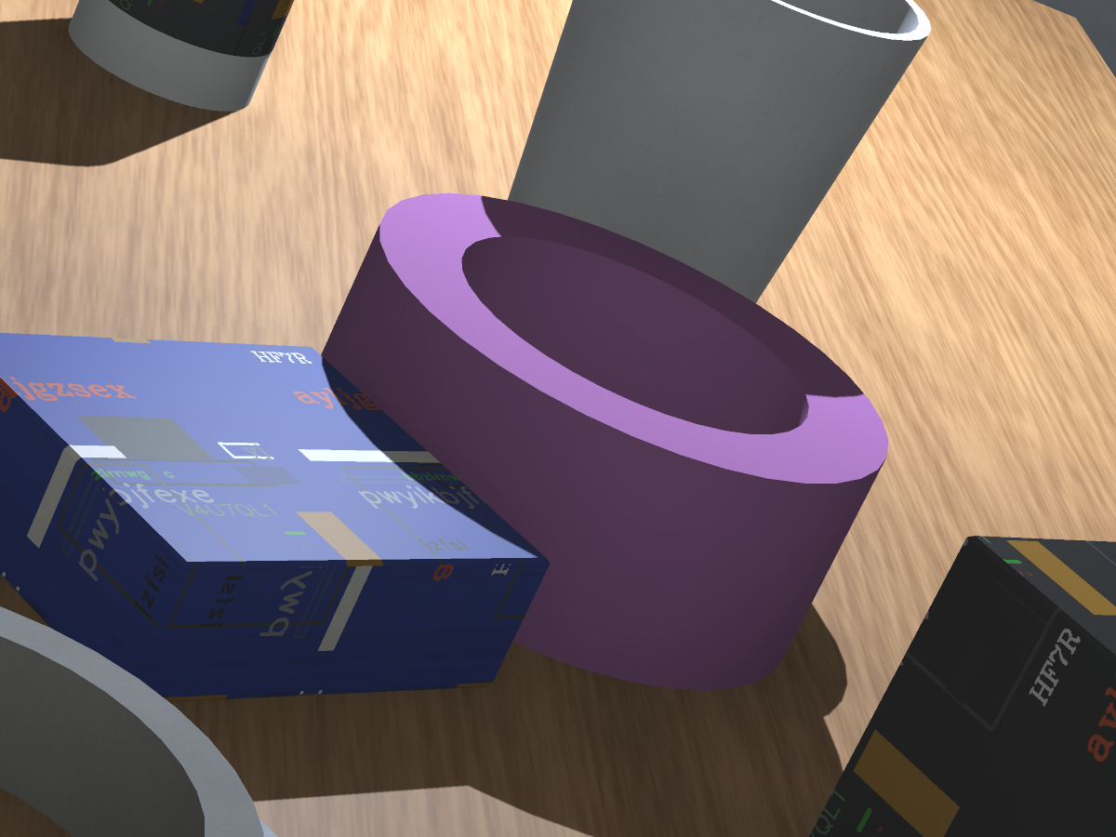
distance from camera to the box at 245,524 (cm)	65.6
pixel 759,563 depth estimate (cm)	73.6
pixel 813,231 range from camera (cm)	105.1
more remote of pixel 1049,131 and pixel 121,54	pixel 1049,131
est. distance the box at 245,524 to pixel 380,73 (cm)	37.3
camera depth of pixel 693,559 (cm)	72.8
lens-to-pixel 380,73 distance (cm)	101.2
